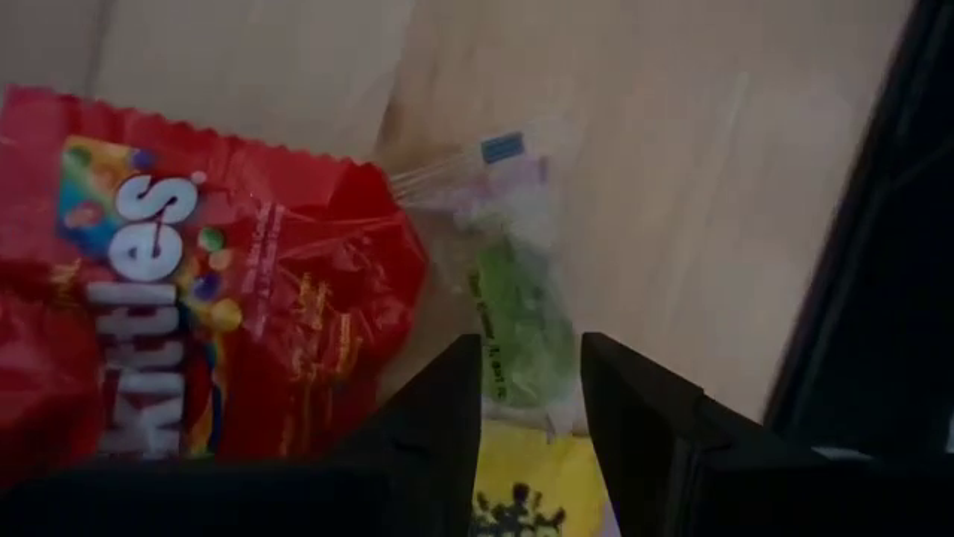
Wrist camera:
Please, the length of the green packet seen at [528, 328]? No need to be exact.
Answer:
roughly 41 millimetres
Can you see whether the red packet seen at [227, 248] or the green packet seen at [528, 328] is farther from the camera?
Answer:
the green packet
What is the distance between the red packet seen at [227, 248] and the green packet seen at [528, 328], measured point to point? No need to be exact.
Answer:
roughly 67 millimetres
